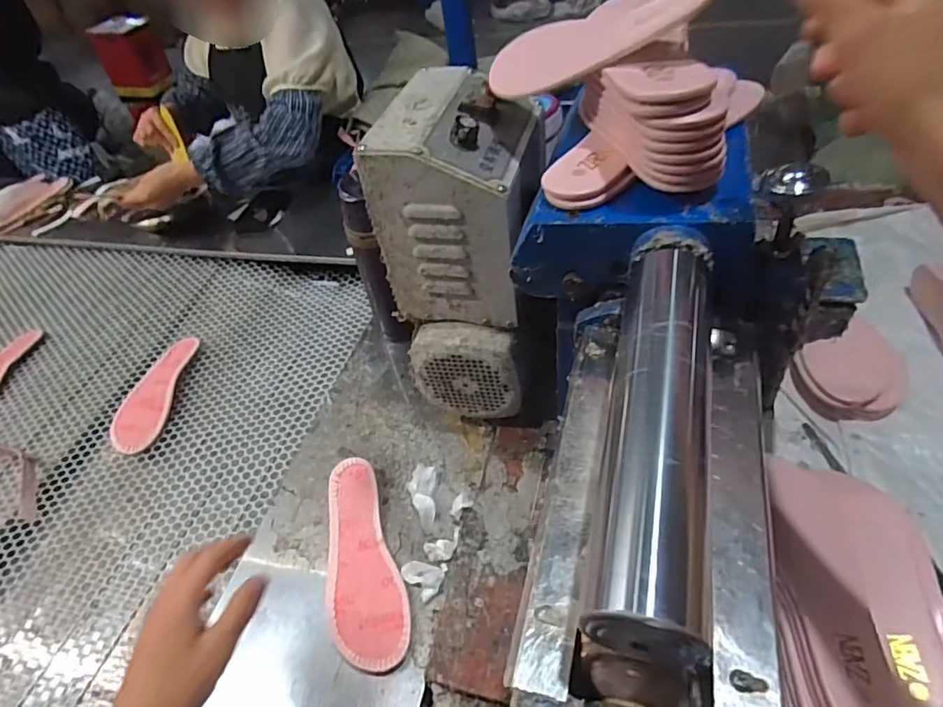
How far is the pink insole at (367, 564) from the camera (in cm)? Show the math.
Edges: (340, 461), (383, 673)
Actual size ≈ 23.9 cm
Size in pixels = √((383 − 340)² + (673 − 461)²) = 216 px
Focal length ≈ 540 px
Distance = focal length × actual size ÷ size in pixels = 540 × 23.9 ÷ 216 = 59.8 cm
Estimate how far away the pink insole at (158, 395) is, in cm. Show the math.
Edges: (182, 338), (124, 454)
Actual size ≈ 21.0 cm
Size in pixels = √((182 − 124)² + (454 − 338)²) = 130 px
Distance = focal length × actual size ÷ size in pixels = 540 × 21.0 ÷ 130 = 87.2 cm
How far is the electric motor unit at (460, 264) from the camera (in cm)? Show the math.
Edges: (460, 66), (433, 404)
Actual size ≈ 38.8 cm
Size in pixels = √((460 − 433)² + (404 − 66)²) = 339 px
Distance = focal length × actual size ÷ size in pixels = 540 × 38.8 ÷ 339 = 61.8 cm
